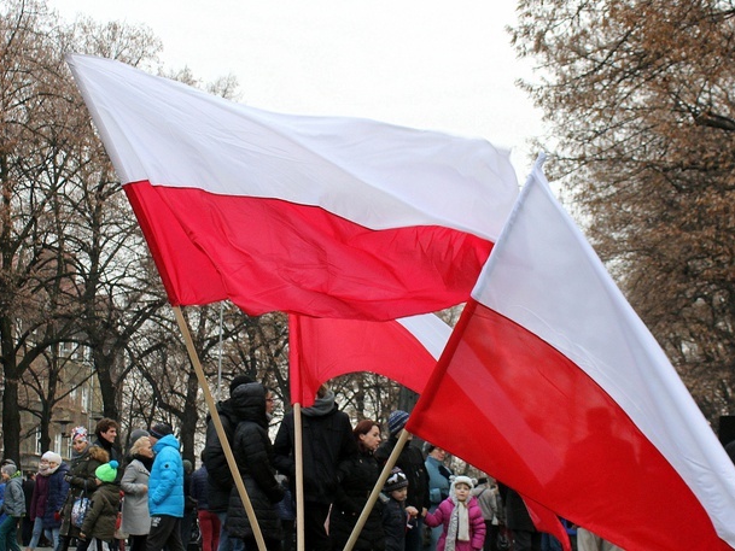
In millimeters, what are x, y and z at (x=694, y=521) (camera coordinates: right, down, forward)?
(1361, 1024, 5702)

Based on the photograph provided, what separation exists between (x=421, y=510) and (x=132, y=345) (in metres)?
26.0

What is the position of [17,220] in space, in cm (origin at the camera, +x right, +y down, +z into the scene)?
(-888, -141, 3473)

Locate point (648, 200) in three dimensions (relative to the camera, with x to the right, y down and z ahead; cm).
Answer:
(590, -157, 2876)

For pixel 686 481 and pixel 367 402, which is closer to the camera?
pixel 686 481

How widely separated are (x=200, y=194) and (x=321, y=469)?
3828 mm

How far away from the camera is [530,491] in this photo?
6.17 meters

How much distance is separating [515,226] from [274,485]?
4390mm

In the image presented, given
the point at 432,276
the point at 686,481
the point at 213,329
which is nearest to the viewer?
the point at 686,481

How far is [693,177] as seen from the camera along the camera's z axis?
28.3 metres

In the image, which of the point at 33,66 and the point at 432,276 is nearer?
the point at 432,276

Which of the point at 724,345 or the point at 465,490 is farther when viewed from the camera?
the point at 724,345

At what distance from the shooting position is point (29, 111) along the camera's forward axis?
1303 inches

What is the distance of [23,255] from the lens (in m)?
35.5

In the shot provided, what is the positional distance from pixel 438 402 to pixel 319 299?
3.36 feet

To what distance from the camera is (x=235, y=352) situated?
4518 centimetres

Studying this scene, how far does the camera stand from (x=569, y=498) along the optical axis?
6080mm

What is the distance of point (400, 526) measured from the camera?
12.6 metres

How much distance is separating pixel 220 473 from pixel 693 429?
6005mm

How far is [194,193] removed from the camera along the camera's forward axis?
732 cm

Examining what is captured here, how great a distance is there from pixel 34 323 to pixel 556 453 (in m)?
28.8

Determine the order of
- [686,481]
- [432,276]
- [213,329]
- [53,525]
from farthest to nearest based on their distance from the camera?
1. [213,329]
2. [53,525]
3. [432,276]
4. [686,481]

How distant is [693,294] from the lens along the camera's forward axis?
30.8 meters
